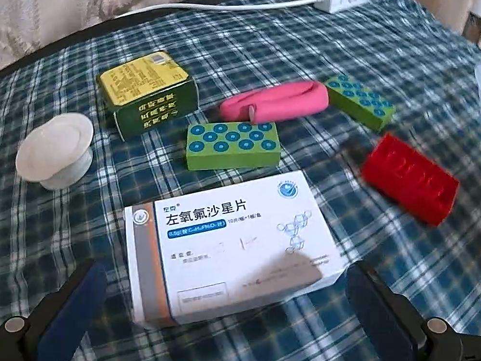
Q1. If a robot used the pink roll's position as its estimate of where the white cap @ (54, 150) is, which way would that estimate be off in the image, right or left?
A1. right

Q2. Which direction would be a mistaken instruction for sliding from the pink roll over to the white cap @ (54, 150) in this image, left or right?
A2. right

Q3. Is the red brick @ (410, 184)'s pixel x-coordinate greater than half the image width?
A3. yes

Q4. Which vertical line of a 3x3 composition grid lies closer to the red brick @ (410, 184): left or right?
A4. right

